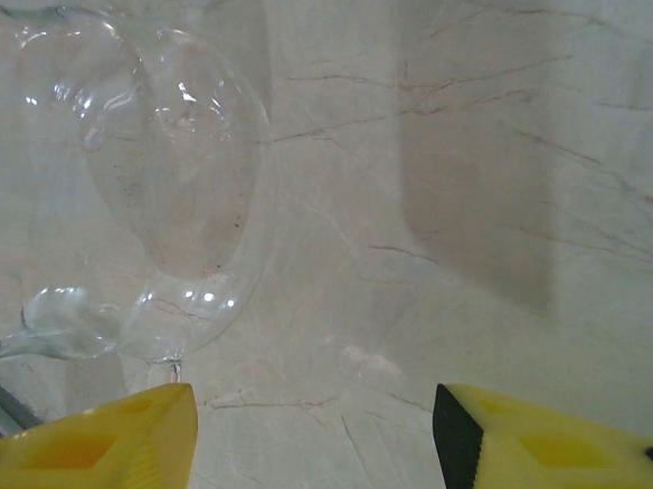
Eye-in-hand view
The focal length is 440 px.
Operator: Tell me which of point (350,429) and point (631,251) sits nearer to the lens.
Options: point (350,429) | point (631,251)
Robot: point (631,251)
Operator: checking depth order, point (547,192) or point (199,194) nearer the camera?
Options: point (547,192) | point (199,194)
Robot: point (547,192)
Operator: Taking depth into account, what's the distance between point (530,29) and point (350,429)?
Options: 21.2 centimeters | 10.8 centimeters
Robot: 10.8 centimeters
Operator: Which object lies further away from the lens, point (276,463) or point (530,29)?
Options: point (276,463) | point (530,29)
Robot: point (276,463)
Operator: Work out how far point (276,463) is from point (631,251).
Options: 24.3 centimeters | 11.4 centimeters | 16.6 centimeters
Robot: 11.4 centimeters
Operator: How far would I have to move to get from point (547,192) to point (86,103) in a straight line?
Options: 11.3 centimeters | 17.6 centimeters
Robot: 17.6 centimeters
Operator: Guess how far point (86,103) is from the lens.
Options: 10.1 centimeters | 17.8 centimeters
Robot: 17.8 centimeters
